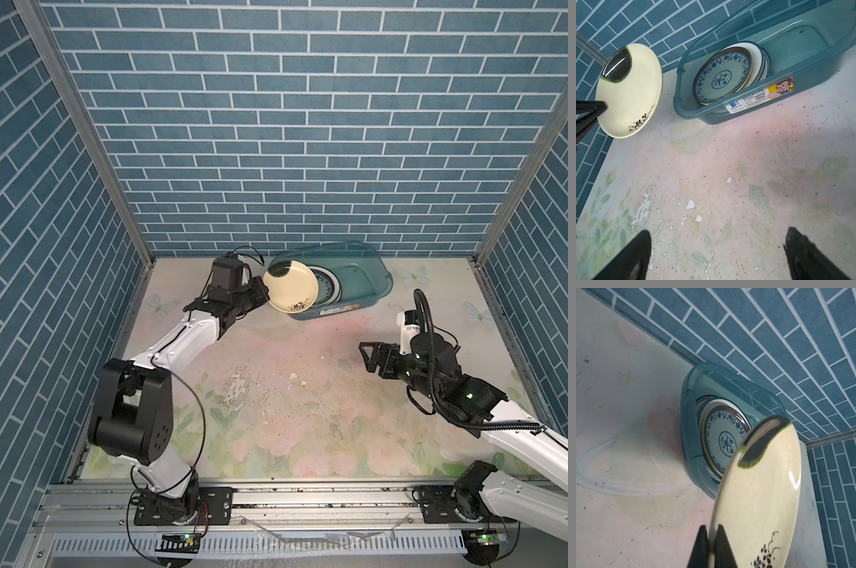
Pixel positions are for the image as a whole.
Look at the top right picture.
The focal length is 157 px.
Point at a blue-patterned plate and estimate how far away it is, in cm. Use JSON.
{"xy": [720, 77], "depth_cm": 38.3}
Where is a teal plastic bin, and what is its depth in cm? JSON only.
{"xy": [803, 79], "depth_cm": 27.3}
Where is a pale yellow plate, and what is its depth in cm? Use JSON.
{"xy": [630, 92], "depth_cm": 29.7}
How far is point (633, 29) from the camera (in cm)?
55.1
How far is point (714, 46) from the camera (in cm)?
50.0
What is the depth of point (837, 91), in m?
0.28
